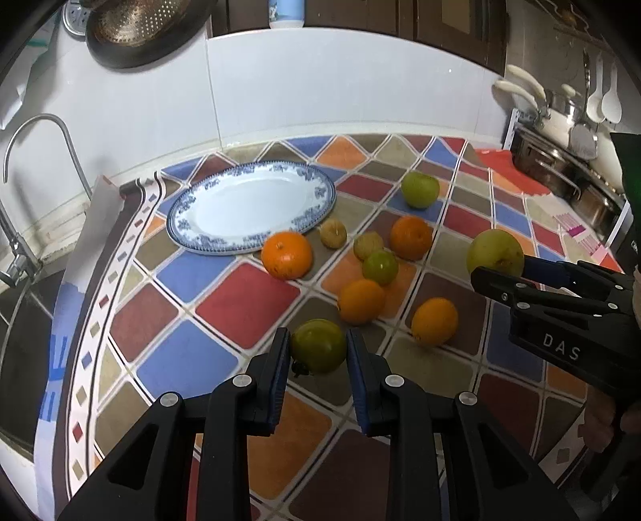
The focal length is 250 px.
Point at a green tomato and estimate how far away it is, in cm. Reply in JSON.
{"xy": [319, 346], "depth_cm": 10.4}
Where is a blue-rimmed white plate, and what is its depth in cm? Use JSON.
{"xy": [224, 246], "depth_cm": 22.6}
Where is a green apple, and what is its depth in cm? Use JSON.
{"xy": [420, 189], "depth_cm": 26.1}
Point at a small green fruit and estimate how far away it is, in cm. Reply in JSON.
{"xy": [380, 266], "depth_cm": 19.1}
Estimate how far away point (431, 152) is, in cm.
41.4
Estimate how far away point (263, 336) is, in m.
0.17
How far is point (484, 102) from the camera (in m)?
0.39
